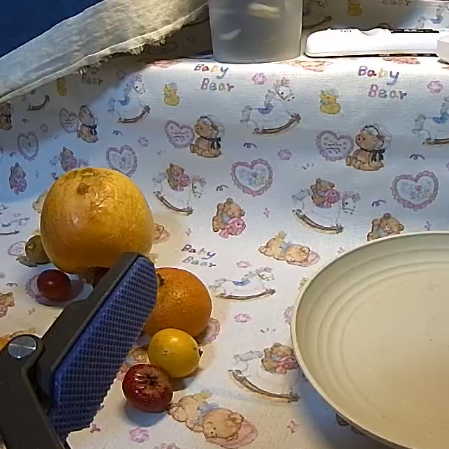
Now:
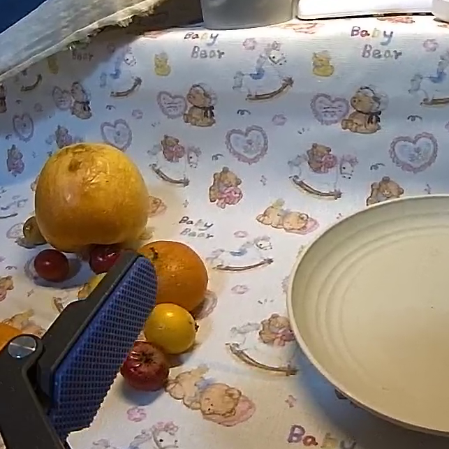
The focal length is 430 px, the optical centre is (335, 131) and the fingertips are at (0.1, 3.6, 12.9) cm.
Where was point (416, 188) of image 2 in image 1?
[416, 224]
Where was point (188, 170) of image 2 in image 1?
[192, 200]
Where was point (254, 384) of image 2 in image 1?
[256, 409]
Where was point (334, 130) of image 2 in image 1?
[339, 166]
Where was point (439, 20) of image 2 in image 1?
[443, 62]
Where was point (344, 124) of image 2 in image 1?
[348, 161]
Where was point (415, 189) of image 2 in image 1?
[415, 226]
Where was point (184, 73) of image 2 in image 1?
[193, 104]
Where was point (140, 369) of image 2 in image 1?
[144, 391]
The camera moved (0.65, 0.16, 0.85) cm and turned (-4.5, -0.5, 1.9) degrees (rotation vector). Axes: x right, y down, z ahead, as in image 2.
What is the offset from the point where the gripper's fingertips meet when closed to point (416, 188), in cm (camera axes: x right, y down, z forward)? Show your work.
Same point in image 1: (416, 224)
Lens distortion: small
Corrected for the turn = (416, 224) rotated by (4.5, 0.5, -1.9) degrees = (421, 187)
Shift in x = 421 − 416 = 5 px, too small to triangulate
Estimated depth ≈ 32.8 cm
Right of the camera = (x − centre x) × depth / focal length = (416 − 335) × 32.8 / 430 = 6.2 cm
Down from the camera = (y − centre y) × depth / focal length = (188 − 131) × 32.8 / 430 = 4.3 cm
From the fingertips = (right, down, depth) − fingertips = (6.2, 4.3, 32.8) − (0.1, 3.6, 12.9) = (6.1, 0.7, 19.9) cm
Is that point where the fingertips would close? no
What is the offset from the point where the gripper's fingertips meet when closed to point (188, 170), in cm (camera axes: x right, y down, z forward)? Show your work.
Same point in image 1: (192, 200)
Lens distortion: small
Corrected for the turn = (192, 200) rotated by (4.5, 0.5, -1.9) degrees = (199, 170)
Shift in x = 199 − 188 = 11 px
Pixels from centre = 199 − 335 = -136 px
Depth = (focal length × move right − pixels from centre × move ahead) / shift = (430 × 0.65 − (-136) × 0.85) / 11 = (279.5 − (-115.6)) / 11 = 395.1 / 11 = 35.9 cm
Right of the camera ≈ -12.9 cm
Down from the camera ≈ 3.4 cm
From the fingertips = (right, down, depth) − fingertips = (-12.9, 3.4, 35.9) − (0.1, 3.6, 12.9) = (-13.0, -0.2, 23.0) cm
Is that point where the fingertips would close? no
